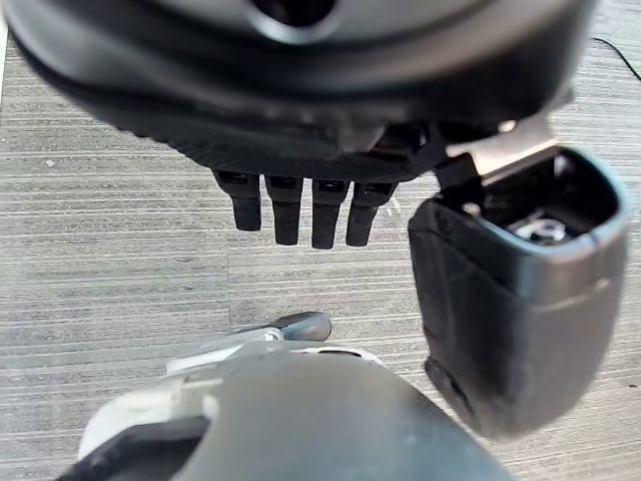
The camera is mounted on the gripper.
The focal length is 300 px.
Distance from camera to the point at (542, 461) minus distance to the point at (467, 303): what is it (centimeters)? By about 59.2 centimetres.
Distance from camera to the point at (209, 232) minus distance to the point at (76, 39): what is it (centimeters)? By about 60.5 centimetres.
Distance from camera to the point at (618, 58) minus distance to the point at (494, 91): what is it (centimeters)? By about 76.4 centimetres.
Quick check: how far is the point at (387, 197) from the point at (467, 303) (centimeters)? I get 8.6 centimetres.
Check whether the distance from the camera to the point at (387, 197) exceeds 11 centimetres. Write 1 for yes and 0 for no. 1
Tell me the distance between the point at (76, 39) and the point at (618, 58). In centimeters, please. Around 124.9 centimetres, point to point.
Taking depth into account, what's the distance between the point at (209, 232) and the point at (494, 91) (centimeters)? About 66.0 centimetres, straight-line.
